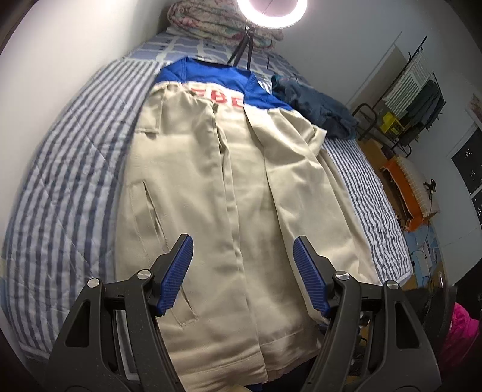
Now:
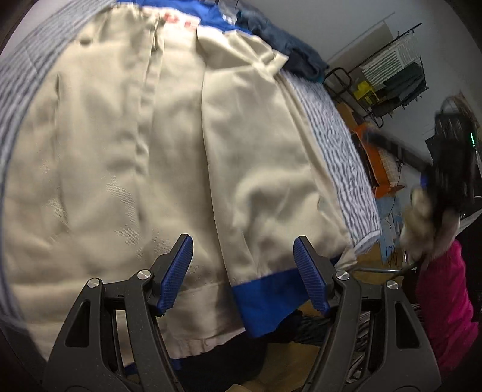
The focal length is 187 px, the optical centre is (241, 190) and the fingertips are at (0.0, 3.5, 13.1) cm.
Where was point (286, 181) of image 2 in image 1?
[337, 256]
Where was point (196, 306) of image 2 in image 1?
[278, 350]
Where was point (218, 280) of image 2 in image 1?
[292, 332]
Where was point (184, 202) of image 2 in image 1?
[269, 285]
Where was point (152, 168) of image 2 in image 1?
[244, 263]
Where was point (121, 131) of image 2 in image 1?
[221, 242]
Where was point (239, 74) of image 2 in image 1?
[295, 171]
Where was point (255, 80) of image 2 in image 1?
[308, 173]
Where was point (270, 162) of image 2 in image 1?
[325, 245]
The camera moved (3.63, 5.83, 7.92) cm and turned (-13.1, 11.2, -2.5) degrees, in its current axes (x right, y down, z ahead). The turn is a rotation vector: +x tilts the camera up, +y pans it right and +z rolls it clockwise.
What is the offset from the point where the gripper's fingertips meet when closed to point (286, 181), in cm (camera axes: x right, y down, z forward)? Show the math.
Same point in image 1: (337, 256)
Lens distortion: too large to triangulate
Estimated depth ~ 19.3 cm
Right of the camera = (x - centre x) * depth / focal length = (286 - 241) * 19.3 / 187 = 4.6 cm
Down from the camera = (y - centre y) * depth / focal length = (181 - 190) * 19.3 / 187 = -0.9 cm
Offset = (right, down, depth) - fingertips = (4.6, -0.9, 19.3) - (0.0, 3.5, 13.1) = (4.6, -4.4, 6.2) cm
If I closed now, would that point be between the fingertips? no
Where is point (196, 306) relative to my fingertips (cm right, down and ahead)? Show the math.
Same point in image 1: (278, 350)
Lens distortion: too large to triangulate
Estimated depth ~ 12.4 cm
Right of the camera ~ -3.6 cm
Down from the camera ~ 9.2 cm
Offset = (right, down, depth) - fingertips = (-3.6, 9.2, 12.4) - (0.0, 3.5, 13.1) = (-3.6, 5.7, -0.7) cm
If I closed now, would that point be between the fingertips? no
